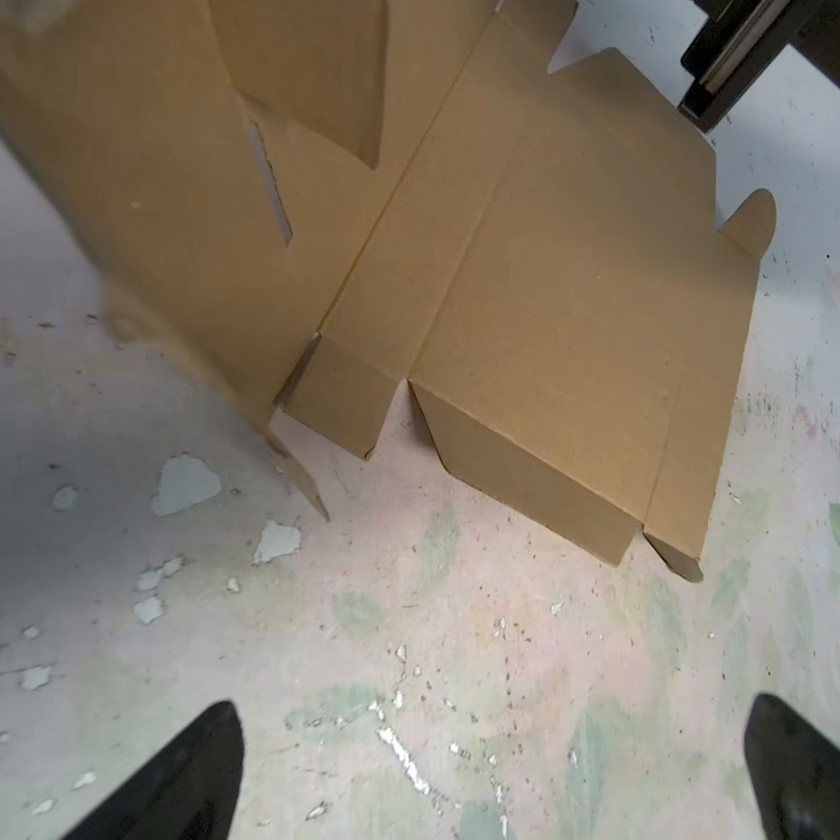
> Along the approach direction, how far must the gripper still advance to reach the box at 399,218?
Around 18.1 cm.
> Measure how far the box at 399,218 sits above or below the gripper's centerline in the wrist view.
Up: 5.9 cm.
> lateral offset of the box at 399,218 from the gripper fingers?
Left: 3.7 cm.
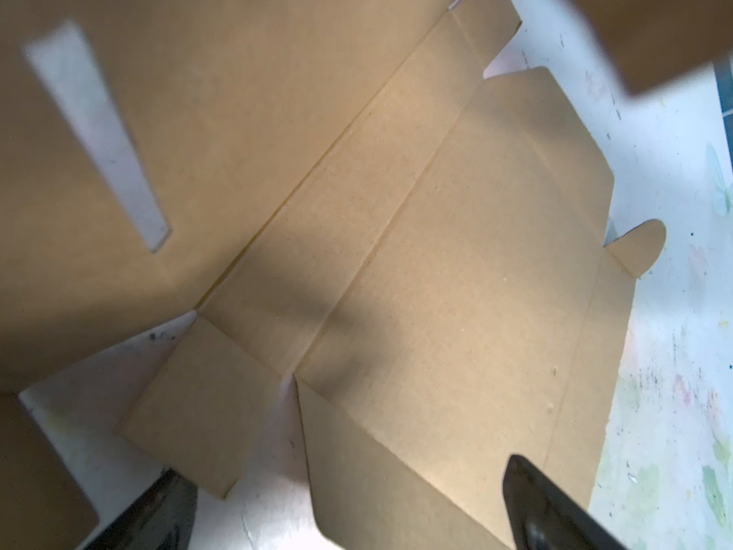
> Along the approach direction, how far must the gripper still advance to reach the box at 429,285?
Around 8.0 cm.
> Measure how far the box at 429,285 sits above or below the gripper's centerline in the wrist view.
Up: 1.2 cm.
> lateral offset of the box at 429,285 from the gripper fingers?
Right: 4.0 cm.
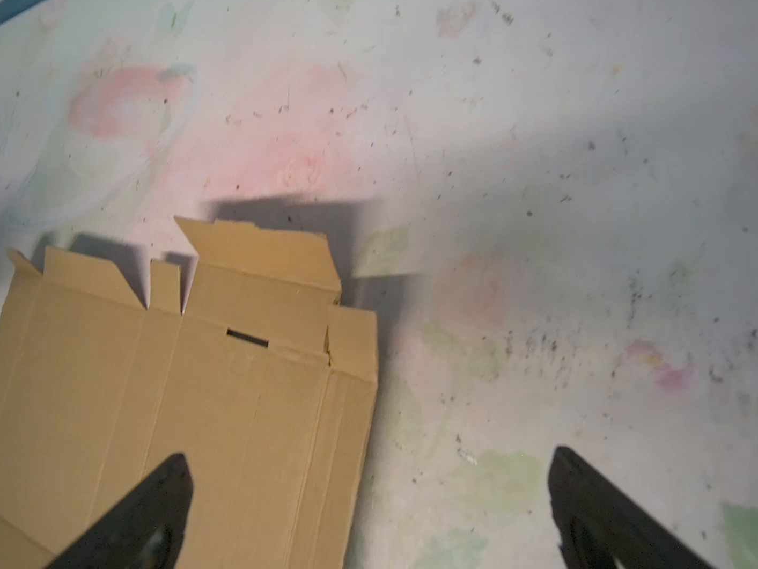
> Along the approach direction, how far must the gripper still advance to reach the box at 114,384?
Around 16.8 cm.
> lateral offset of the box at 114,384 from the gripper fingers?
Left: 20.7 cm.
